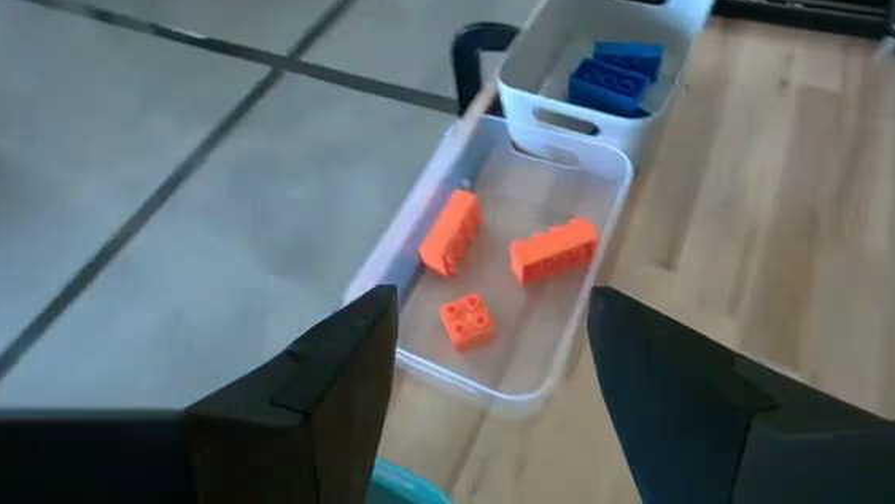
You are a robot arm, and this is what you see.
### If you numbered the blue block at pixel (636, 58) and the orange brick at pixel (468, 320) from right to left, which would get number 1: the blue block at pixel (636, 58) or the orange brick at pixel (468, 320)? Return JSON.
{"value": "the blue block"}

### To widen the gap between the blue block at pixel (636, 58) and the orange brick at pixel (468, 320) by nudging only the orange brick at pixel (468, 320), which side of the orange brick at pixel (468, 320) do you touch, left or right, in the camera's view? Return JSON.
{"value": "right"}

